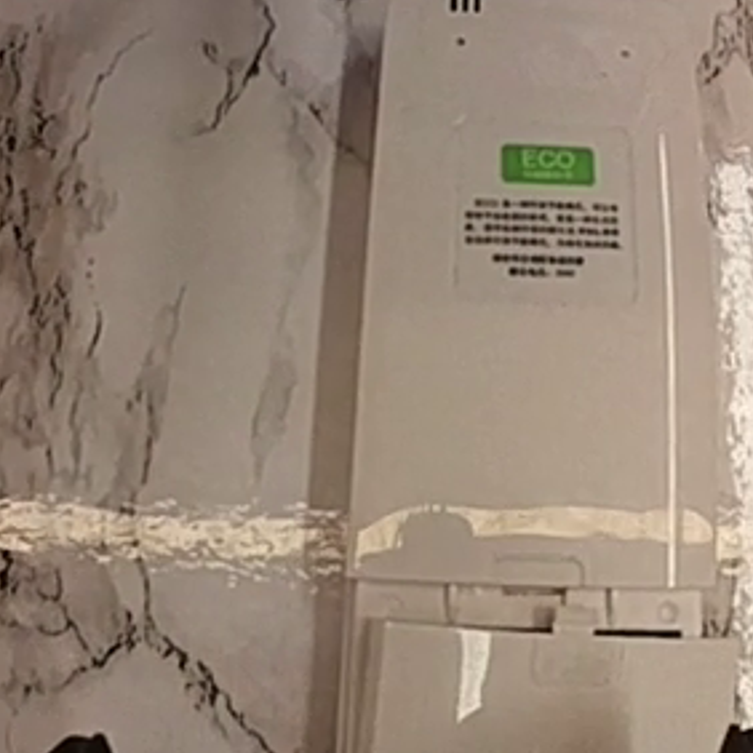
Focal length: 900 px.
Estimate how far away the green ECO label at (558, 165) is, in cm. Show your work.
Actual size ≈ 1.5 cm
Opposite edges: (503, 165), (594, 165)
Apparent size = 594 - 503 = 91 px
Depth = focal length * actual size / apparent size = 900 * 1.5 / 91 = 14.8 cm
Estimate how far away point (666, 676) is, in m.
0.12
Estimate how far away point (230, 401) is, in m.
0.15
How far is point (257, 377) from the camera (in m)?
0.15
